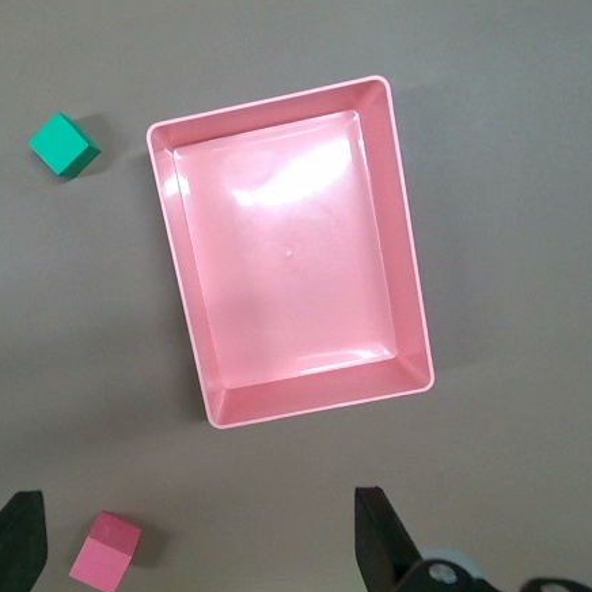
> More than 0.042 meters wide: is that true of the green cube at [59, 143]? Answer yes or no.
yes
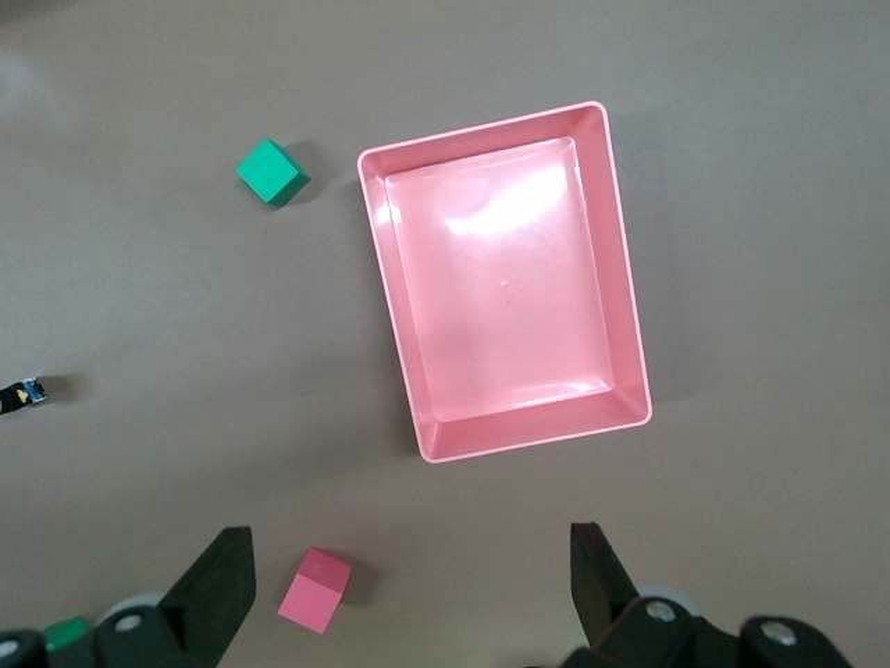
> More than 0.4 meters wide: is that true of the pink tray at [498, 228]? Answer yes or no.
no
